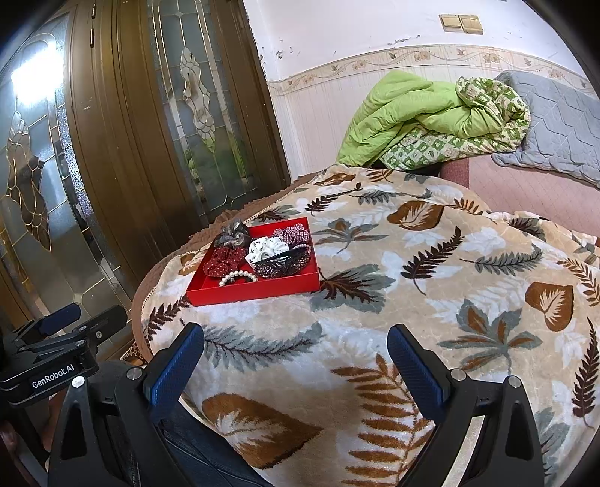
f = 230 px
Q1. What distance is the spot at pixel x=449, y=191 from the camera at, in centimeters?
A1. Around 51.8 cm.

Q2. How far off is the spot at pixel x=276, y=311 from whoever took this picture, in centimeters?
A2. Maybe 34.7 cm.

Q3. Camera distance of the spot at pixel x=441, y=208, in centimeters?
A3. Roughly 45.9 cm from the viewpoint.

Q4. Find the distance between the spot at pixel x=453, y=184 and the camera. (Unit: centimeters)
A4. I'd say 51.6 cm.

